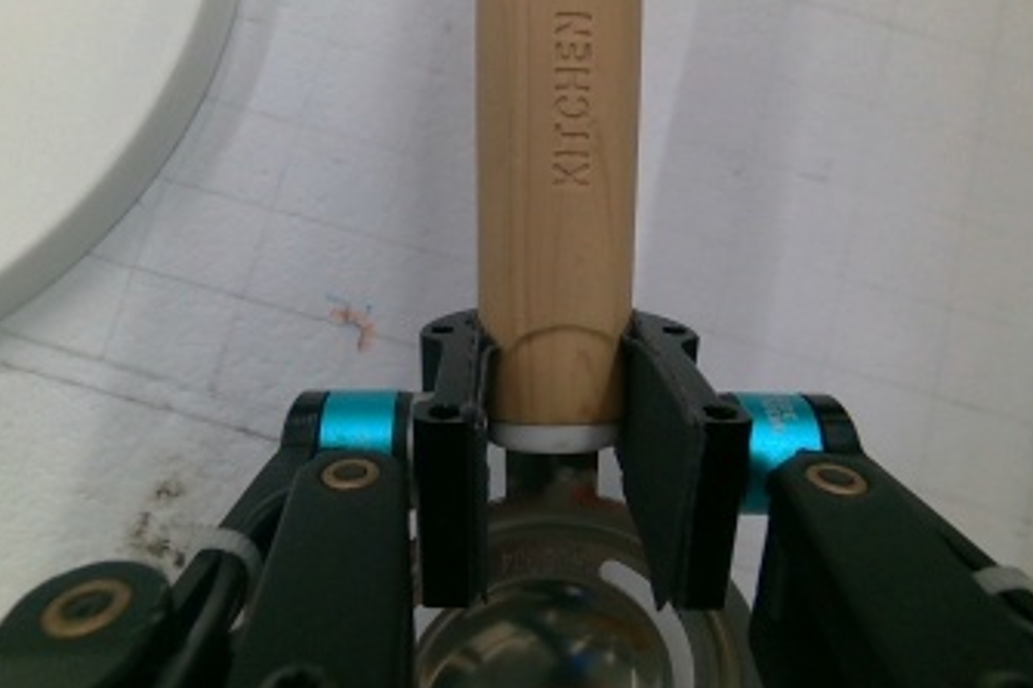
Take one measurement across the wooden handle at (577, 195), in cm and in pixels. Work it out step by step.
Real size ≈ 2.1 cm
Opposite edges: (479, 195), (633, 195)
Apparent size = 633 − 479 = 154 px
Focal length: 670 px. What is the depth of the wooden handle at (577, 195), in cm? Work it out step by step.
Depth = focal length × real size / apparent size = 670 × 2.1 / 154 = 9.1 cm
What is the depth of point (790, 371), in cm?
13.8
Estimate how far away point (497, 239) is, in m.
0.093
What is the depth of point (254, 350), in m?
0.136
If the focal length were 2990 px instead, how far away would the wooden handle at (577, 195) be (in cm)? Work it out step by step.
Depth = focal length × real size / apparent size = 2990 × 2.1 / 154 = 40.8 cm
